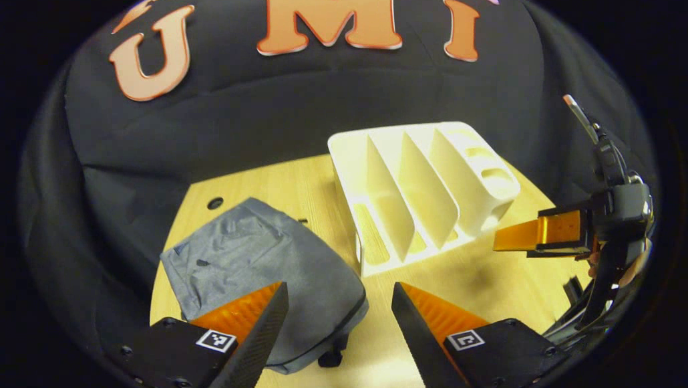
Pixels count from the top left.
Between the light wooden table at (x=497, y=292) and the spot at pixel (x=193, y=118), what's closest to the camera?
The light wooden table at (x=497, y=292).
Is the spot at pixel (x=427, y=166) further back in the scene than the spot at pixel (x=313, y=70)? True or false?
False.
What distance is the spot at pixel (x=270, y=48) from the camera at in centimetres? Round it.
Approx. 37 cm.
how far away is the light wooden table at (x=497, y=292) from the spot at pixel (x=313, y=70)
In centimetres, please. Round it.
Approx. 70 cm.
Find the distance between the spot at pixel (x=413, y=151) and the spot at pixel (x=376, y=210). In centimetres, please. Round it.
Approx. 17 cm.
